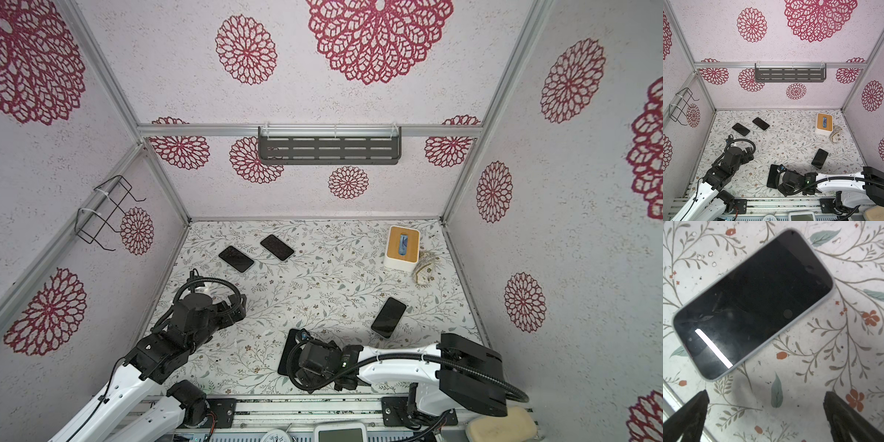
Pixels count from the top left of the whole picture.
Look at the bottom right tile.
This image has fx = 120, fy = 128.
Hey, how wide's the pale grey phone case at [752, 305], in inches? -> 3.0in
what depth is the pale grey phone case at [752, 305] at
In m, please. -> 0.120m
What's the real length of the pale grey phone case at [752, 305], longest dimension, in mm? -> 152mm
